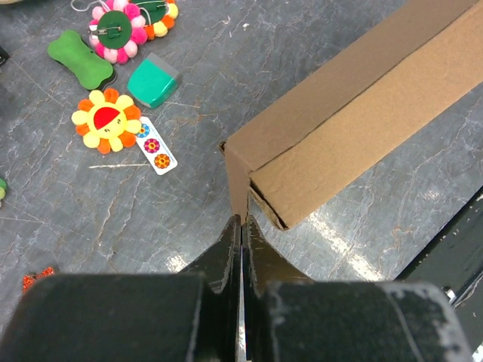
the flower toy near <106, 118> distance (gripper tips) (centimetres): 24.1
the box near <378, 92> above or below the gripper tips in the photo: above
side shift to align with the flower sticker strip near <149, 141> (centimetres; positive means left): 10.8
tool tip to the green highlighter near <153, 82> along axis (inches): 8.4
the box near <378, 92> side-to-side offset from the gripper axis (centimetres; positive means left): -6.8
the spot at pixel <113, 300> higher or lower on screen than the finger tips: lower
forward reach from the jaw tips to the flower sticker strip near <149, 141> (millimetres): 170
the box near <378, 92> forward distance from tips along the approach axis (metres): 0.047
